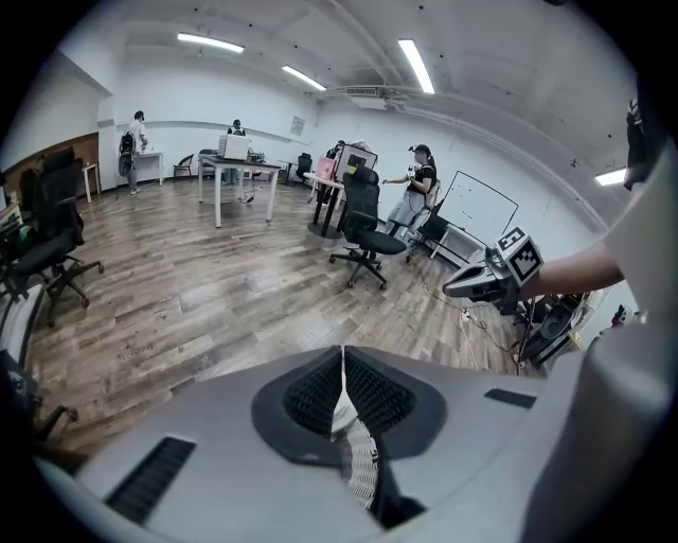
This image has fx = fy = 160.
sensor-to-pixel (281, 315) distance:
3.2 ft
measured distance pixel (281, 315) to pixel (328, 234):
5.0 ft
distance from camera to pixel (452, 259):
10.3 ft
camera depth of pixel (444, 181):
9.1 ft
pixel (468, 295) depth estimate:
0.8 ft
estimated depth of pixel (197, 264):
3.4 ft
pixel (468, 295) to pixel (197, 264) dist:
5.3 ft
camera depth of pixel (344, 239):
7.7 ft
